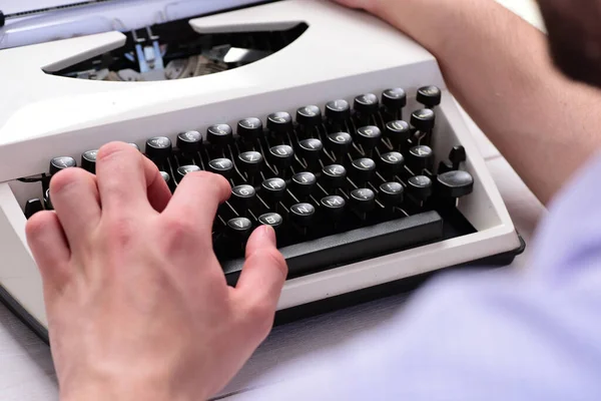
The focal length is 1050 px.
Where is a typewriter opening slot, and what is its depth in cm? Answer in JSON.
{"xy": [179, 53], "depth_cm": 70.8}
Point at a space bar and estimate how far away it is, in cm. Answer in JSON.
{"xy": [354, 246], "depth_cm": 57.1}
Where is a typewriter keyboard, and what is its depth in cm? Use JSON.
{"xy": [320, 179], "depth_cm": 60.9}
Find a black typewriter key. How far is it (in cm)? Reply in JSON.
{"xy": [455, 183], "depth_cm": 59.9}
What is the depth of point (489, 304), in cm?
35.5
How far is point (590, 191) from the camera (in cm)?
34.7
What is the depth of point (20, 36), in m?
0.66
